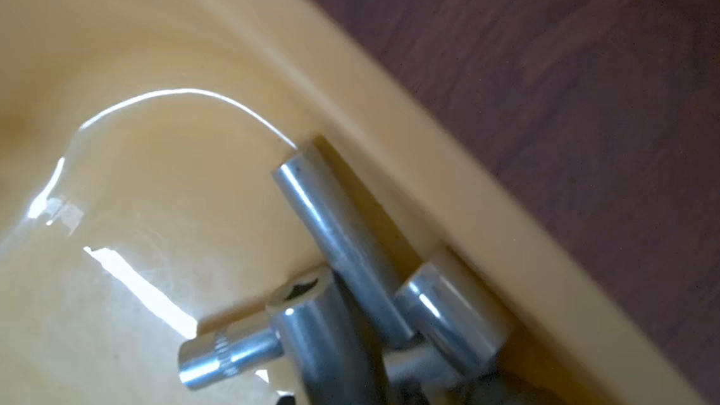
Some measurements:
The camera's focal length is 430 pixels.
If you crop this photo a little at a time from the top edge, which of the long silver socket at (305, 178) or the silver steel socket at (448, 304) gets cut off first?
The long silver socket
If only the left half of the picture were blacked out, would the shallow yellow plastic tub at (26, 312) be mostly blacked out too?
Yes
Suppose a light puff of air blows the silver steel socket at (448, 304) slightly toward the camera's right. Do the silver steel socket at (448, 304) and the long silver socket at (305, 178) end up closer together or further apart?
Further apart
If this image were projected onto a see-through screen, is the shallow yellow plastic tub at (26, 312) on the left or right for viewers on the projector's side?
Left
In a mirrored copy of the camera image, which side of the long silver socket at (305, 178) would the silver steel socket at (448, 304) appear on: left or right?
Left
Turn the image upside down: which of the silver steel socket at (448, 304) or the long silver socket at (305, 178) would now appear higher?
The silver steel socket
